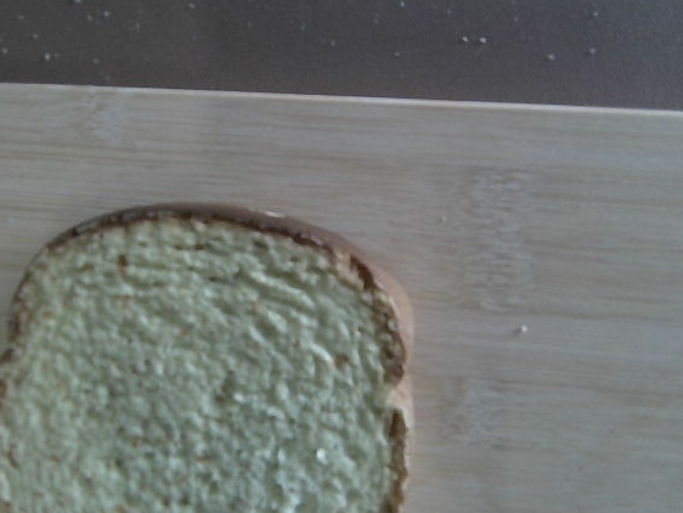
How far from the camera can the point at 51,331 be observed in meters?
0.141

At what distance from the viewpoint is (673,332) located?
0.493 ft

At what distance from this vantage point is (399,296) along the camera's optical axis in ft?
0.474

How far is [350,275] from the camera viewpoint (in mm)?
135

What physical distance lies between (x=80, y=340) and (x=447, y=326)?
0.314 feet

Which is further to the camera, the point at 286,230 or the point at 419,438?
the point at 419,438

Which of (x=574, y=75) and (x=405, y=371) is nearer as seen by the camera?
(x=405, y=371)

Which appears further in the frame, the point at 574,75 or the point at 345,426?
the point at 574,75

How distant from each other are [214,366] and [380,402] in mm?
42

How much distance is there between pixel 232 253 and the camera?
13.6cm

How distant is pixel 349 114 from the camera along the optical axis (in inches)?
5.99

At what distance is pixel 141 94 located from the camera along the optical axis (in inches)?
6.12

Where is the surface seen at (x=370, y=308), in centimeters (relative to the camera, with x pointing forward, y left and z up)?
(13.5, -0.7, -1.2)

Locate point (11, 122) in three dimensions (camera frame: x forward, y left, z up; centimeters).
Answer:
(15.8, 9.4, 3.8)

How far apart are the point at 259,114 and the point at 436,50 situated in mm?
56

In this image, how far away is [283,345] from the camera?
137 mm

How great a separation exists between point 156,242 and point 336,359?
52 millimetres

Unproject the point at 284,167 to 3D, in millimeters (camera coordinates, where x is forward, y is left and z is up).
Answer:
(154, 16, 24)

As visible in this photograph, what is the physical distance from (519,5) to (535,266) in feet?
0.250

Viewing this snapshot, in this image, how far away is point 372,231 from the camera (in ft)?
0.504

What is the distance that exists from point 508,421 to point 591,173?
70mm
